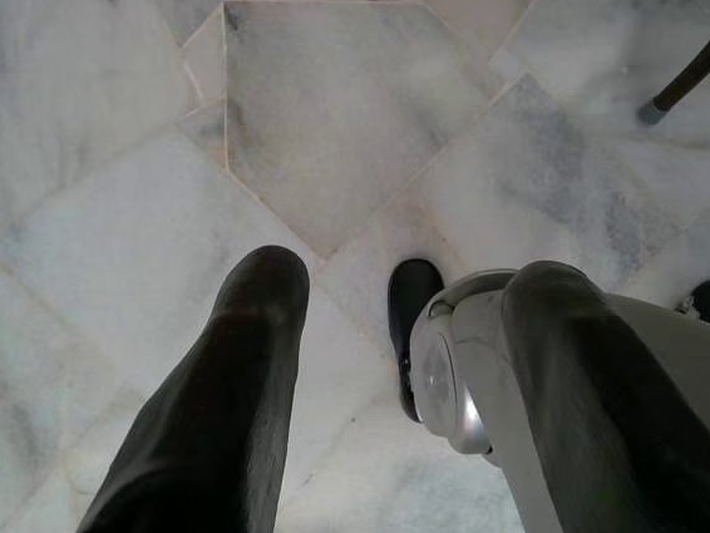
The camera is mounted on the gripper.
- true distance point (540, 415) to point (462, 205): 54 cm
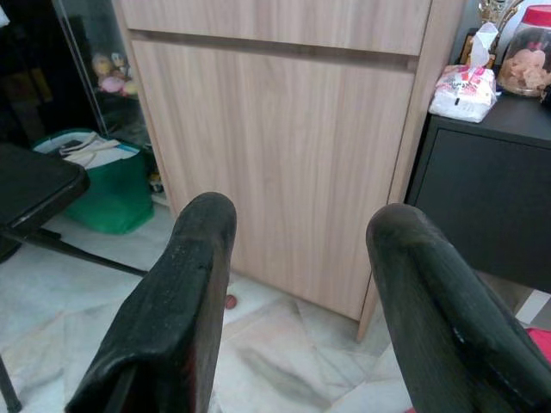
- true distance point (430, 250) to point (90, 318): 108 cm
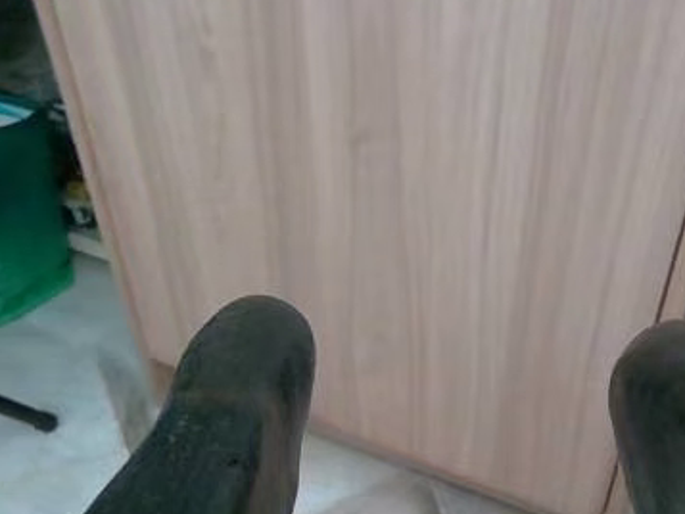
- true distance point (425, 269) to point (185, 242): 26 cm
